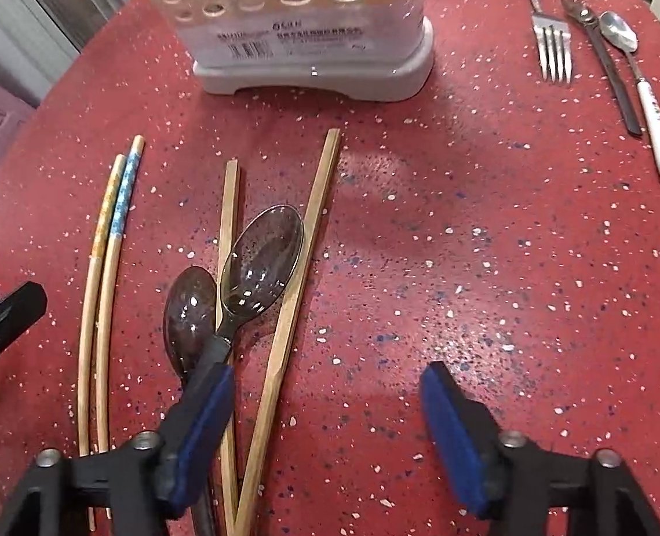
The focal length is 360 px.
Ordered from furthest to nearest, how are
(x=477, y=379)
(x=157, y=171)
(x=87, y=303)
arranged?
(x=157, y=171), (x=87, y=303), (x=477, y=379)

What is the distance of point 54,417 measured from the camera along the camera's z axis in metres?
0.15

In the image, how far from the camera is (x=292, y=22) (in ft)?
0.47

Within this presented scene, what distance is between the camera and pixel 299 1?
0.424 ft

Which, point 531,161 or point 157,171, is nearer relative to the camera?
point 531,161

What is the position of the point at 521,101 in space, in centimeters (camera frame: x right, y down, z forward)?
(10.5, -9.3, 16.0)

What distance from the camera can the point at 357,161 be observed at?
16.6 centimetres

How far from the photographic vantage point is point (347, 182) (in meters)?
0.16

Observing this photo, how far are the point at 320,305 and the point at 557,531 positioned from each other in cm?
13.7

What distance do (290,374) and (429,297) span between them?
6.2 cm

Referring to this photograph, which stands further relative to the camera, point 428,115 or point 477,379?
point 428,115

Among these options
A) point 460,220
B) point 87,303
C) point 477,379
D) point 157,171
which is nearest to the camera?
point 477,379

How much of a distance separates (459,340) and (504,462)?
0.209ft

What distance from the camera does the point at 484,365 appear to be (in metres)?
0.12

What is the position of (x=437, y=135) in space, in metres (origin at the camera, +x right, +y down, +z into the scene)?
(0.053, -0.066, 0.162)

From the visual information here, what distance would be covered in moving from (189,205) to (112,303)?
0.07 metres

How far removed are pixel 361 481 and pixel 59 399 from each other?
17.5 centimetres

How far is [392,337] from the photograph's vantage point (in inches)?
5.20

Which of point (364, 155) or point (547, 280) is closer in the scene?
point (547, 280)

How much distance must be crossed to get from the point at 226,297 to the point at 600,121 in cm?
21.7

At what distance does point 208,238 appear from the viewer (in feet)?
0.55

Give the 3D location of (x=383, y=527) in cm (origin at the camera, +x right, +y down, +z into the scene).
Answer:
(2.0, 9.5, 10.5)

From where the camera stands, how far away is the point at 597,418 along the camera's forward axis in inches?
3.95
